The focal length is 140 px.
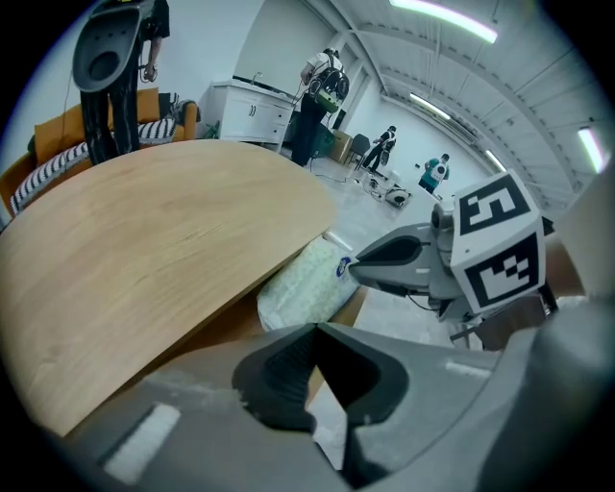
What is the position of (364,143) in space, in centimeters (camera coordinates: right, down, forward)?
(116.2, -232.0, 263.7)

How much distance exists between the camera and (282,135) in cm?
175.8

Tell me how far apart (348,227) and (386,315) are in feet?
2.50

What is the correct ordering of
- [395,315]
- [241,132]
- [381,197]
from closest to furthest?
[395,315] < [241,132] < [381,197]

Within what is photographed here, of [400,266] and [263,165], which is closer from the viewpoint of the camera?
[400,266]

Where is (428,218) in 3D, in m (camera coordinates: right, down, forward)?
(1.402, -0.381, 1.449)

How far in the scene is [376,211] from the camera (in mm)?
1769

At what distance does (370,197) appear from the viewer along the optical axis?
2104mm

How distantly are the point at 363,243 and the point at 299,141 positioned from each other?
139.4cm

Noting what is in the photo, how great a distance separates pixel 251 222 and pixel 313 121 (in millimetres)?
1858

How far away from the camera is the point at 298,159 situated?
1.63 meters

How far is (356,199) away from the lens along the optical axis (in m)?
1.79

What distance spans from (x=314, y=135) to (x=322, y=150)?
3.846 ft

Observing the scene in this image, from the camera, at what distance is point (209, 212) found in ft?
0.52

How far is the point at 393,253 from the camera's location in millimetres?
162

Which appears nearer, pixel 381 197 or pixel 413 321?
pixel 413 321

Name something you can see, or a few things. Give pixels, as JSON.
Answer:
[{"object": "pack", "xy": [306, 284]}]

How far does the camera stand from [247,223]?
6.74 inches
